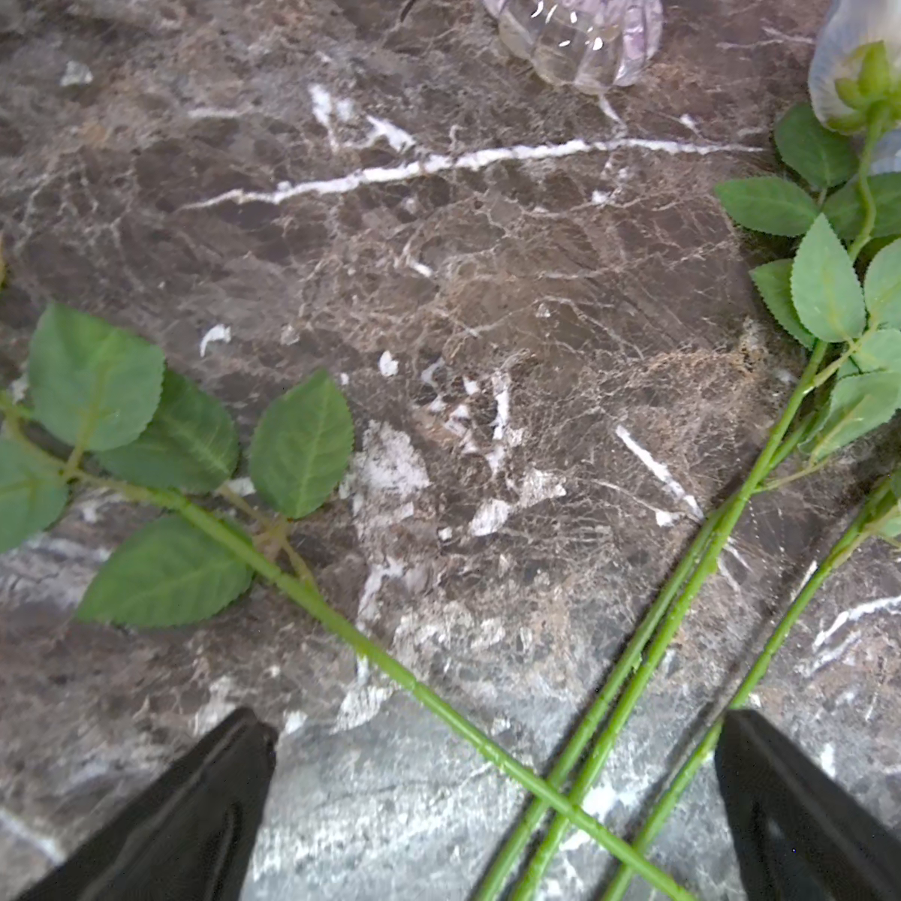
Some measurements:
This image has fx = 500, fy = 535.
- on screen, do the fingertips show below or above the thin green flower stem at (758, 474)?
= below
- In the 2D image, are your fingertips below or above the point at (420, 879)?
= above
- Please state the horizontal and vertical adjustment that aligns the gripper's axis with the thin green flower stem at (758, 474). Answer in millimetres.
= 118 to the right; 23 down
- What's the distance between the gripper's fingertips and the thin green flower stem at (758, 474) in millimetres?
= 180
